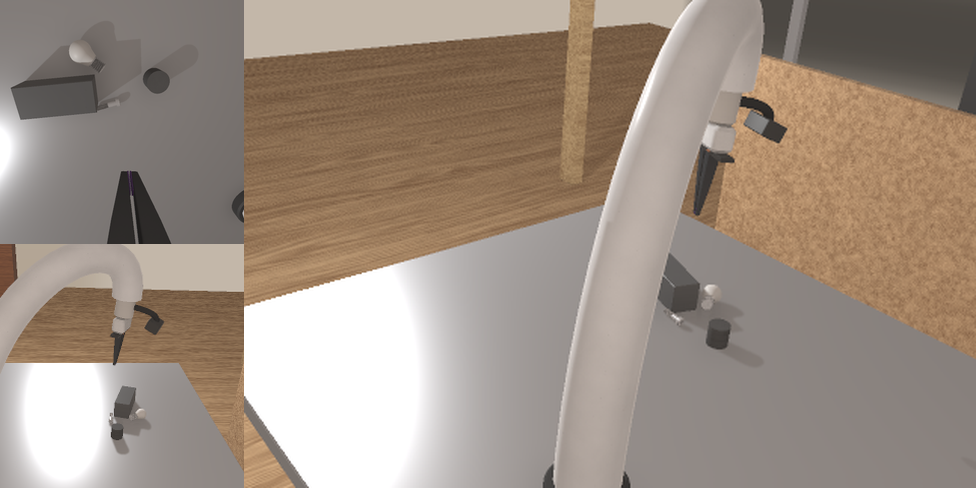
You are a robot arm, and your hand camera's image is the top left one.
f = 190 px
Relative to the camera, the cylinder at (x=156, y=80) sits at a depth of 250 mm.
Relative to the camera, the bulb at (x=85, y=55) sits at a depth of 233 mm.
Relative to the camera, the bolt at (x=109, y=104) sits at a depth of 280 mm.
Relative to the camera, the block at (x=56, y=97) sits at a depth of 232 mm.
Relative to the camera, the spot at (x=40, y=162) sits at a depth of 322 mm.
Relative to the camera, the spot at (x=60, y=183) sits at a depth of 343 mm.
